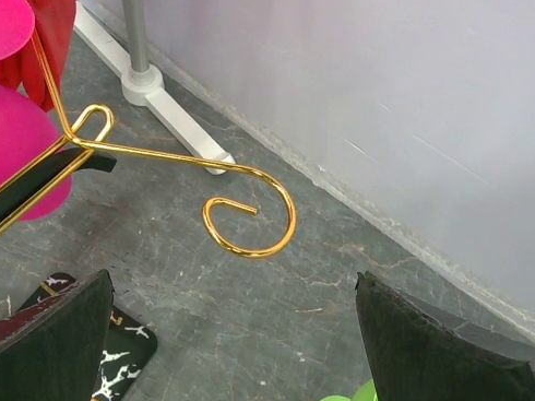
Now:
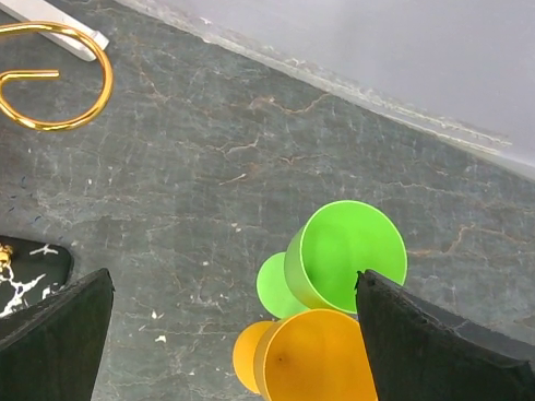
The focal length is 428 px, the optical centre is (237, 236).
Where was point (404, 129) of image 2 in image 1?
[483, 310]
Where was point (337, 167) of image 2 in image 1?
hidden
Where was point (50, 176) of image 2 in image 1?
[149, 258]
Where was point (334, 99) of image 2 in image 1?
[420, 264]
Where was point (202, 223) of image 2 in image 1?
[270, 342]
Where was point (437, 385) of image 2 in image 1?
on the gripper
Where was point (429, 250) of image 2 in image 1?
out of view
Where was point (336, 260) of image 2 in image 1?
out of view
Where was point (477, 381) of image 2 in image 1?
on the gripper
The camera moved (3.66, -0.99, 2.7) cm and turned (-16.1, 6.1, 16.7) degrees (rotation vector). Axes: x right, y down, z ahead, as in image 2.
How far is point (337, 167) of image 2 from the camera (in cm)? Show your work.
Same point in image 1: hidden, so can't triangulate
Estimated depth ≈ 51.2 cm
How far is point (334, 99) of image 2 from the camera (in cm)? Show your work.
Same point in image 1: (420, 264)
Lens distortion: small
Corrected for the turn = (420, 264) rotated by (16.1, -6.1, -16.7) degrees = (357, 97)
Disparity in x = 357 - 334 = 23 px
Pixels from centre = 357 - 237 = 120 px
Depth = (focal length * move right - pixels from centre * move ahead) / disparity = (428 * 3.66 - 120 * 2.7) / 23 = (1566.48 - 324) / 23 = 1242.48 / 23 = 54.0 cm
